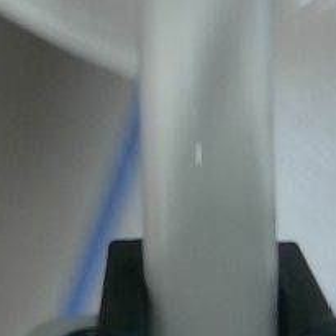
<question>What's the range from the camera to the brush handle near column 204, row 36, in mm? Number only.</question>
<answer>135</answer>
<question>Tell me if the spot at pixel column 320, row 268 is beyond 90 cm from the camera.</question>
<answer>Nope.</answer>
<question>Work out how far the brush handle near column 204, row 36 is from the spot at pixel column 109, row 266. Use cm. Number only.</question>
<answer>4.6</answer>
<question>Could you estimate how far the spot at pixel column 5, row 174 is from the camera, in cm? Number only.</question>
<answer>28.2</answer>
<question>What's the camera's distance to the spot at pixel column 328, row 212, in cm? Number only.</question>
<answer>35.2</answer>
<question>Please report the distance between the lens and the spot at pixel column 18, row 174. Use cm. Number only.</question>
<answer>28.4</answer>
